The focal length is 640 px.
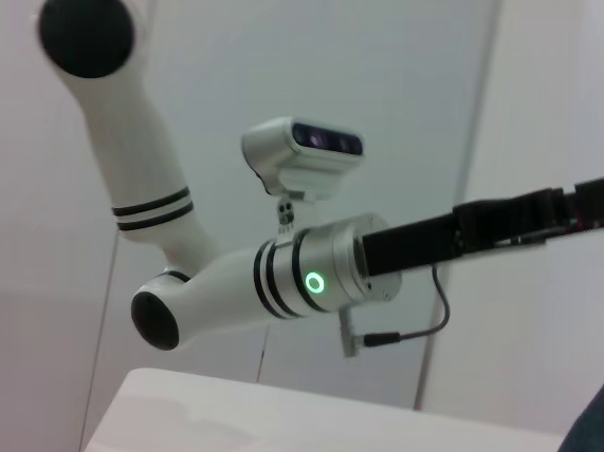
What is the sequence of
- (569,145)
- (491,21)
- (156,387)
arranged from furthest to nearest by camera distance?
(491,21) → (569,145) → (156,387)

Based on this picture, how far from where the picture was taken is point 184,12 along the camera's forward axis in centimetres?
123.0

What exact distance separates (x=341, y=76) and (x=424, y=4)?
0.212 meters

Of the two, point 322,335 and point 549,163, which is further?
point 322,335

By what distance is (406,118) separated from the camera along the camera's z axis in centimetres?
126.6

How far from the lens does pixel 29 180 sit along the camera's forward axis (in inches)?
52.51

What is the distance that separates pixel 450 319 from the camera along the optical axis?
1252 mm

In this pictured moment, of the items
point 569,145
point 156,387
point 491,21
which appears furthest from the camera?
point 491,21

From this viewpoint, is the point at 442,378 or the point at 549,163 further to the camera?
the point at 442,378

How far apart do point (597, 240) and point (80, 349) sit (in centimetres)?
105.3

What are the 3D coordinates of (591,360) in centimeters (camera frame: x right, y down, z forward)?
(36.1, 16.8, 79.6)

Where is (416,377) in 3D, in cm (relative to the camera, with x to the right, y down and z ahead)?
(24.4, 32.5, 136.9)

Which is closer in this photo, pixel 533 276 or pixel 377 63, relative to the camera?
pixel 533 276

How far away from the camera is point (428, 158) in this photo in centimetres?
127.6

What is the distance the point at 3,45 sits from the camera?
127.1 centimetres

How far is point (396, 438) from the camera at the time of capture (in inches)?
26.72

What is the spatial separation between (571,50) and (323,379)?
813 mm

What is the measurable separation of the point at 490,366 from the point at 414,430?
1.314 ft

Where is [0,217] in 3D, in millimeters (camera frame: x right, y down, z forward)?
(-615, -19, 1341)

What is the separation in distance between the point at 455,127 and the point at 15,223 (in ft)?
3.008

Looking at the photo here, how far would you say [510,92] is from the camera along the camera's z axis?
1.115 metres

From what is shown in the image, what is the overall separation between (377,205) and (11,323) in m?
0.803

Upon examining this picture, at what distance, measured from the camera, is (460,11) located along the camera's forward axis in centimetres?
124.3
